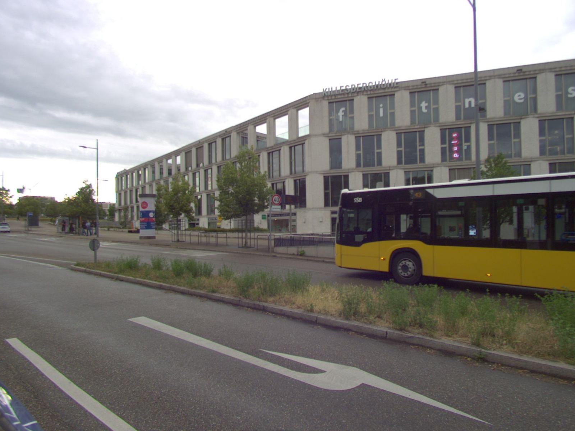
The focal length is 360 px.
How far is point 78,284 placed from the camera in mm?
8960

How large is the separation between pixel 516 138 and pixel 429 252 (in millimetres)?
30619

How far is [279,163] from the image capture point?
44.2 meters

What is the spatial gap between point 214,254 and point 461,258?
1363 centimetres

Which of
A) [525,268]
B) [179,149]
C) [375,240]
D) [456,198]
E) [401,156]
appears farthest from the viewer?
[179,149]

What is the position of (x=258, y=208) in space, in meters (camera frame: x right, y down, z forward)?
(-1.96, -0.50, 24.44)

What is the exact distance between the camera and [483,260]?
9.00 m

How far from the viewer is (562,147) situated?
40441 millimetres

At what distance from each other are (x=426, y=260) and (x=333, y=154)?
33.0 metres

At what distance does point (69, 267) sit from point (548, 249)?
14.5m

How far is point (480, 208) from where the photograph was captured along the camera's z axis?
1140 centimetres

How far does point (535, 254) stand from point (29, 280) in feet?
41.5

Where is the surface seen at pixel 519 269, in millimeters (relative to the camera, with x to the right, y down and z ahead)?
(5463, 1238, 8486)

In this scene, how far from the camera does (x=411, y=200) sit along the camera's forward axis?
34.4ft

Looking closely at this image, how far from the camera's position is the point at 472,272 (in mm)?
9170

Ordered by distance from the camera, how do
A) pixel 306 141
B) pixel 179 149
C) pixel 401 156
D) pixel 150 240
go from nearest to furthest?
pixel 150 240 → pixel 401 156 → pixel 306 141 → pixel 179 149

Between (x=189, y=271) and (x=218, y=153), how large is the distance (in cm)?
4664

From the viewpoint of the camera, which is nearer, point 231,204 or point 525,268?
point 525,268

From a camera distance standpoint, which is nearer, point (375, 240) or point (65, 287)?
point (65, 287)

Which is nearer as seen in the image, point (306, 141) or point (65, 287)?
point (65, 287)

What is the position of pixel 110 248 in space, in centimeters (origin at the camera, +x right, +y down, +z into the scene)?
(-1282, 231, 2591)

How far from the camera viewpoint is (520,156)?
33798 millimetres

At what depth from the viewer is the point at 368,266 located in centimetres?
1143
